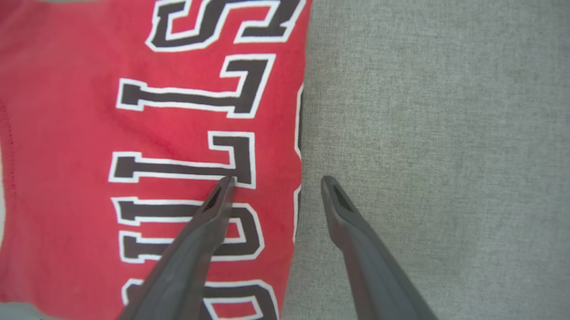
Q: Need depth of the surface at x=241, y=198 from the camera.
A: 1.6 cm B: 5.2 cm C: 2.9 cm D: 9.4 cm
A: D
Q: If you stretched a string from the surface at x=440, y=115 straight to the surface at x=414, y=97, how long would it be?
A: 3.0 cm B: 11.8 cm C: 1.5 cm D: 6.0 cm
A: C
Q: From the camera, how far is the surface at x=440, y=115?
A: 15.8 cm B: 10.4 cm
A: B
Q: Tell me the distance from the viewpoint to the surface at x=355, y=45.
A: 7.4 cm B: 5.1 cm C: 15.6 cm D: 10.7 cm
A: D
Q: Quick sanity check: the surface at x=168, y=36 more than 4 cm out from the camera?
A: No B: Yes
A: B
